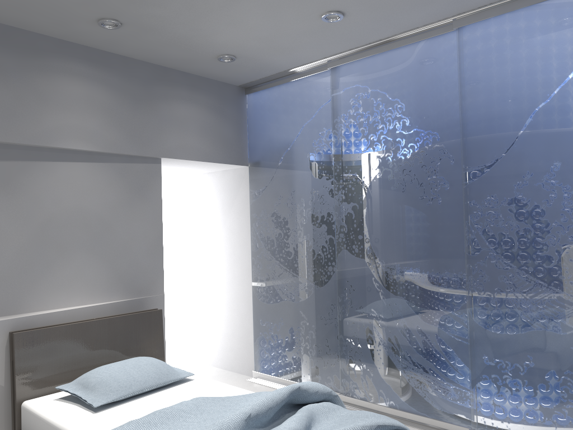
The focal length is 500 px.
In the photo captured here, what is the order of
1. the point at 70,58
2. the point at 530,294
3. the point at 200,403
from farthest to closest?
the point at 70,58 > the point at 530,294 > the point at 200,403

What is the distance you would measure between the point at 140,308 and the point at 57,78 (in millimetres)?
1761

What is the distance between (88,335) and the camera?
3.31m

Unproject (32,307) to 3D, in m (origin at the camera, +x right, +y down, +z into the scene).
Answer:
(-1.67, 0.61, 3.27)

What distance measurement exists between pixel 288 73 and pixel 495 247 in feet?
7.50

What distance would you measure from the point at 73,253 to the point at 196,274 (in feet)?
6.34

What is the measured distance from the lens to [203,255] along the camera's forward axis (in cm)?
520

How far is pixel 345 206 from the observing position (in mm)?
3892

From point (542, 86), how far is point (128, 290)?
3.13 meters

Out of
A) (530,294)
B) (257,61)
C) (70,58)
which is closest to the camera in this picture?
(530,294)

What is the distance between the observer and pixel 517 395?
2.99m

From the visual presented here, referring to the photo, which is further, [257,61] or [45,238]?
[257,61]

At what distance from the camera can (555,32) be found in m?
2.84

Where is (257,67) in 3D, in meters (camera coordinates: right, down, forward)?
(-0.25, -1.23, 4.14)

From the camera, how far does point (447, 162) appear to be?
10.9 feet

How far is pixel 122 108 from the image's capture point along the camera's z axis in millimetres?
3747

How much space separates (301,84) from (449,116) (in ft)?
4.60

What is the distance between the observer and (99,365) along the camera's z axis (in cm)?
334

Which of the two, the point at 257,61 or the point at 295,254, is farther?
the point at 295,254

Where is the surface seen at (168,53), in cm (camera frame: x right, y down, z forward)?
(-89, -122, 375)

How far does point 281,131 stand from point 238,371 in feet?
7.69

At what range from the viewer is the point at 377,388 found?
3696 mm

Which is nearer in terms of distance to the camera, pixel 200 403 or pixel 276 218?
pixel 200 403
